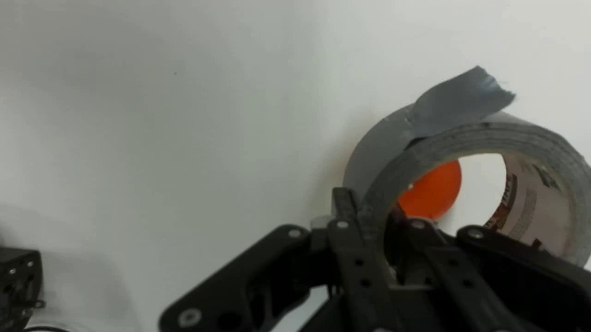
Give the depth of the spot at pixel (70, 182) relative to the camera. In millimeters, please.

It's roughly 254 millimeters from the lens.

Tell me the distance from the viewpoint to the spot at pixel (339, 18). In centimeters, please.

21.3 centimeters from the camera.

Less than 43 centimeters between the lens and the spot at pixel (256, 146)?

Yes.

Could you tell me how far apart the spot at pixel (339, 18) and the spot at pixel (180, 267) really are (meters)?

Around 0.221 meters.

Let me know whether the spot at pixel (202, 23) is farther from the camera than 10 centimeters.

Yes.

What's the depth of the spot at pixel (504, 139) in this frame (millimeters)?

124 millimeters, roughly.

